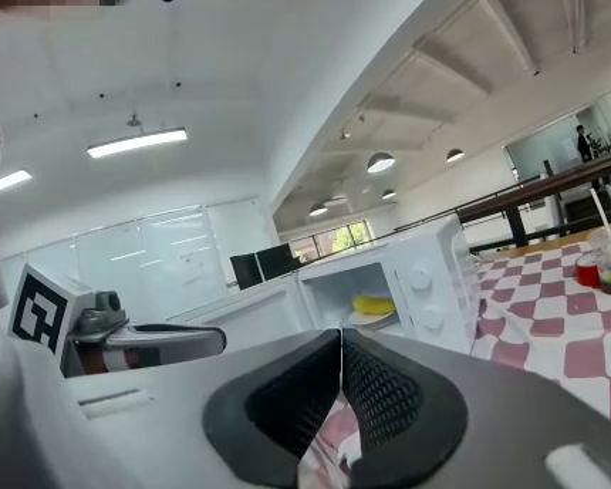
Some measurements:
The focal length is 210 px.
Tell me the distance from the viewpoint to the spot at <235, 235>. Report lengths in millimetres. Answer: about 3248 mm
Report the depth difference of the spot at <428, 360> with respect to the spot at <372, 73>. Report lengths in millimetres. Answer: about -1107 mm
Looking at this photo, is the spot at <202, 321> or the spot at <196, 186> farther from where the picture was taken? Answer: the spot at <196, 186>
